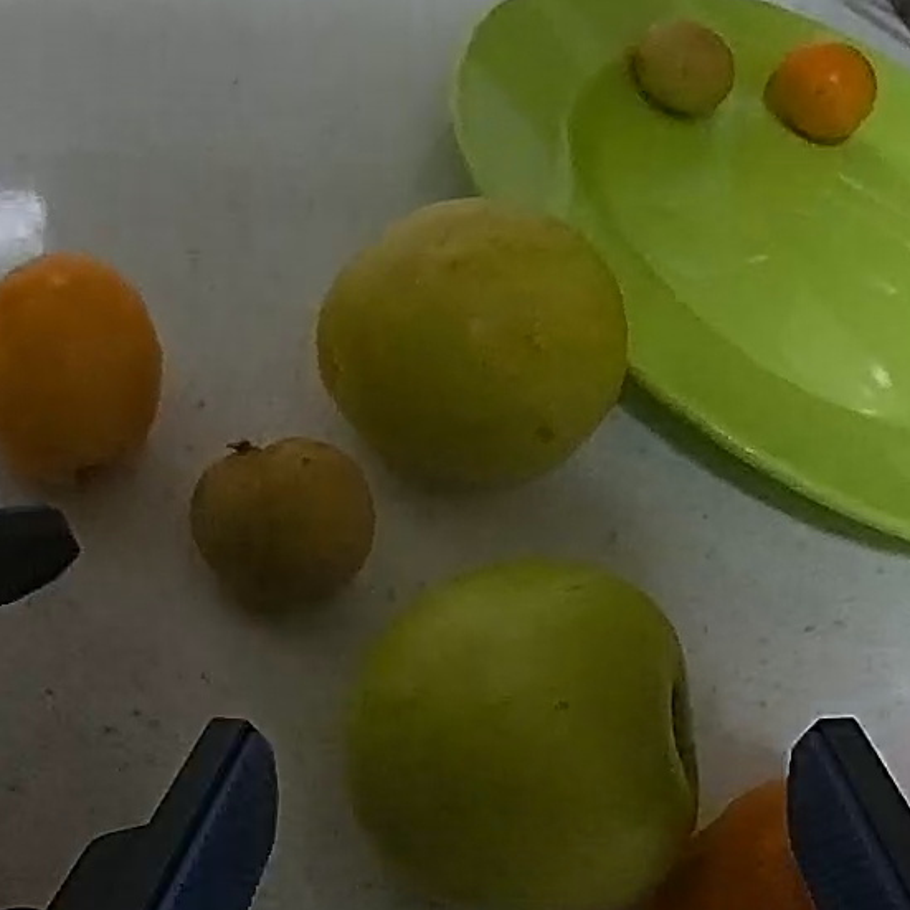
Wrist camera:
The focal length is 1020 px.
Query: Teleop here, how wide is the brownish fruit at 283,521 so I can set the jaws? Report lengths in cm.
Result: 2.8
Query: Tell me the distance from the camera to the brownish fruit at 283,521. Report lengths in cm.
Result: 14.6
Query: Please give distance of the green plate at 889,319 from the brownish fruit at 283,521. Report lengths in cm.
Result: 18.0
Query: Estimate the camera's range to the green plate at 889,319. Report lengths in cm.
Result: 26.0
